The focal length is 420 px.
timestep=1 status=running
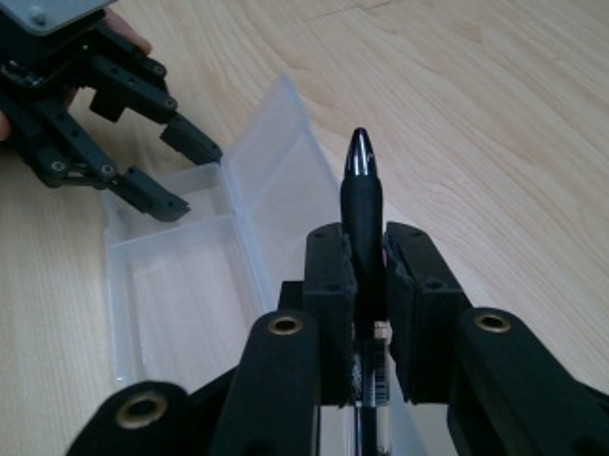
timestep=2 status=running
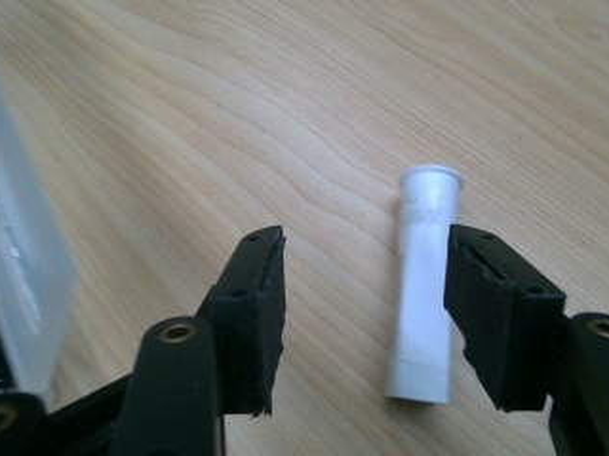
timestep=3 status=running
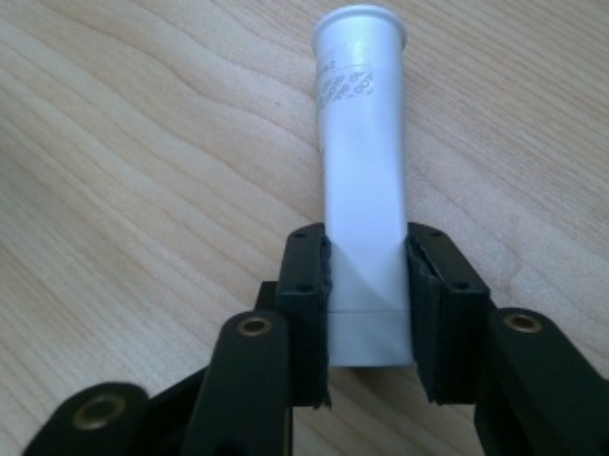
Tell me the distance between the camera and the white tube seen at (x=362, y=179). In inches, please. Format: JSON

{"result_in": 3.3}

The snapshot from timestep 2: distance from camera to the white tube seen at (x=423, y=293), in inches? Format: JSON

{"result_in": 5.8}

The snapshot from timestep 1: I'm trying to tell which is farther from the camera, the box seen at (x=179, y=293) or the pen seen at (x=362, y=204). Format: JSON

{"result": "box"}

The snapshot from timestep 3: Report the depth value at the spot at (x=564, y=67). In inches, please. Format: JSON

{"result_in": 5.0}

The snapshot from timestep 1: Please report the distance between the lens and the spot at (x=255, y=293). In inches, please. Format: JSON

{"result_in": 9.1}

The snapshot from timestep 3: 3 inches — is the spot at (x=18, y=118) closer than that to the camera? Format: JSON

{"result": false}

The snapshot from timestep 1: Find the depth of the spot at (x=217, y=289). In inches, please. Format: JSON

{"result_in": 9.2}

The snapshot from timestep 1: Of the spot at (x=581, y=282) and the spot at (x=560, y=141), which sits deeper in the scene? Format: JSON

{"result": "spot at (x=560, y=141)"}

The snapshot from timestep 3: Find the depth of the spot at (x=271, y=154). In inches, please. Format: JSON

{"result_in": 4.8}

